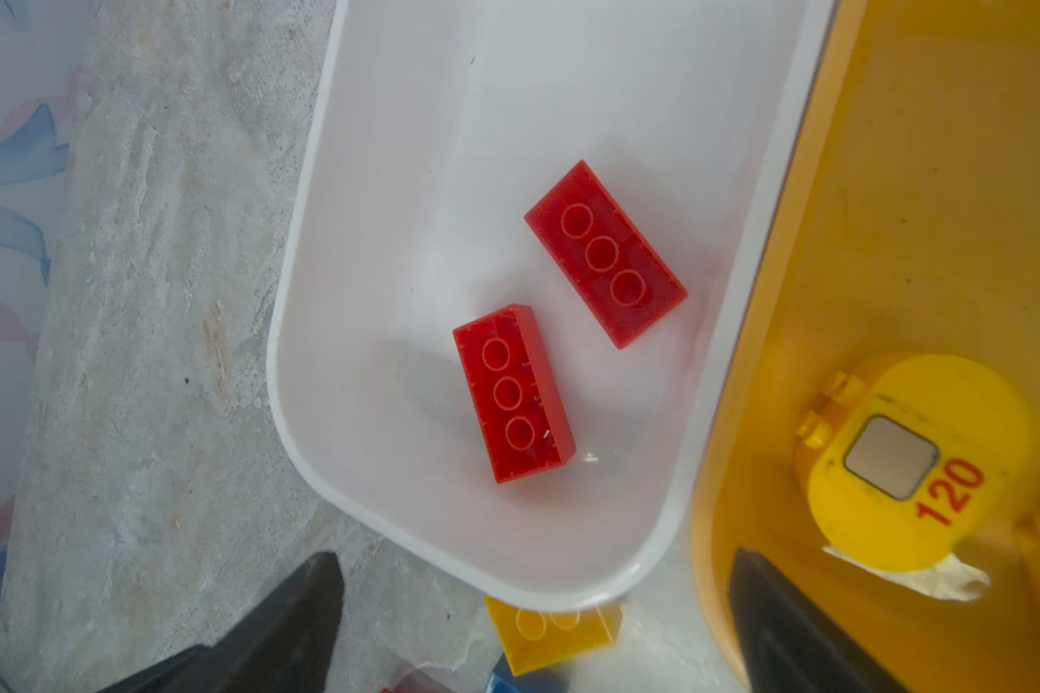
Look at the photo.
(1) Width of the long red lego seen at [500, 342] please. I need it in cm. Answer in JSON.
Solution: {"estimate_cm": 3.6}
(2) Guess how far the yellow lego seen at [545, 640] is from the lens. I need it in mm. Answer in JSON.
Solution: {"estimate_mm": 183}
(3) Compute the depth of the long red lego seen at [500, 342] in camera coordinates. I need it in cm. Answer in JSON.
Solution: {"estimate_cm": 19.0}
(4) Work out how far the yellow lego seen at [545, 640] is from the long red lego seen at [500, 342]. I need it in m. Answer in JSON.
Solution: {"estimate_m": 0.115}
